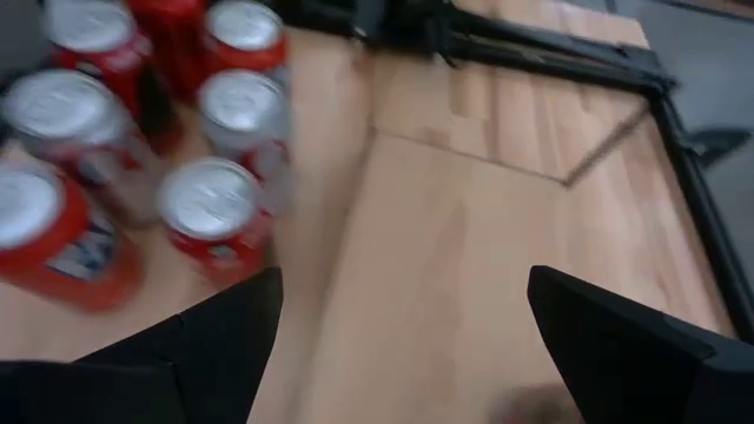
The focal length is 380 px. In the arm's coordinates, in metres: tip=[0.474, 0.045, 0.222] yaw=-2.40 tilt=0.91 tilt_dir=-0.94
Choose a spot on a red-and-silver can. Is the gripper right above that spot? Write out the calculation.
Red-and-silver can: at (218, 224)
Spot straight below the gripper: (349, 376)
Offset right in the image ≈ -0.087 m
Offset up in the image ≈ 0.068 m
Image right, in the arm's axes = (cos(yaw), sin(yaw)) = (cos(-2.40), sin(-2.40)) = (-0.737, -0.675)
Image up, in the arm's axes = (-sin(yaw), cos(yaw)) = (0.675, -0.737)
Move = offset right × image right + offset up × image up = -0.087 × (-0.737, -0.675) + 0.068 × (0.675, -0.737) = (0.110, 0.009) m
Goal = tip + move = (0.474, 0.045) + (0.110, 0.009) = (0.584, 0.054) m
Distance to move = √(0.110² + 0.009²) = 0.110 m
Lined up (within 0.02 m)? 0.110 ≥ 0.02, so no
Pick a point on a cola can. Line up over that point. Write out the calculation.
Cola can: at (244, 107)
Spot straight below the gripper: (349, 376)
Offset right in the image ≈ -0.088 m
Offset up in the image ≈ 0.159 m
Image right, in the arm's axes = (cos(yaw), sin(yaw)) = (cos(-2.40), sin(-2.40)) = (-0.737, -0.675)
Image up, in the arm's axes = (-sin(yaw), cos(yaw)) = (0.675, -0.737)
Move = offset right × image right + offset up × image up = -0.088 × (-0.737, -0.675) + 0.159 × (0.675, -0.737) = (0.172, -0.058) m
Goal = tip + move = (0.474, 0.045) + (0.172, -0.058) = (0.646, -0.013) m
Distance to move = √(0.172² + (-0.058)²) = 0.182 m
Lined up before the move (within 0.02 m)? 0.182 ≥ 0.02, so no
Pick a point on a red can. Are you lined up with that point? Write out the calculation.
Red can: at (247, 40)
Spot straight below the gripper: (349, 376)
Offset right in the image ≈ -0.097 m
Offset up in the image ≈ 0.226 m
Image right, in the arm's axes = (cos(yaw), sin(yaw)) = (cos(-2.40), sin(-2.40)) = (-0.737, -0.675)
Image up, in the arm's axes = (-sin(yaw), cos(yaw)) = (0.675, -0.737)
Move = offset right × image right + offset up × image up = -0.097 × (-0.737, -0.675) + 0.226 × (0.675, -0.737) = (0.224, -0.101) m
Goal = tip + move = (0.474, 0.045) + (0.224, -0.101) = (0.698, -0.056) m
Distance to move = √(0.224² + (-0.101)²) = 0.246 m
Lined up (within 0.02 m)? 0.246 ≥ 0.02, so no
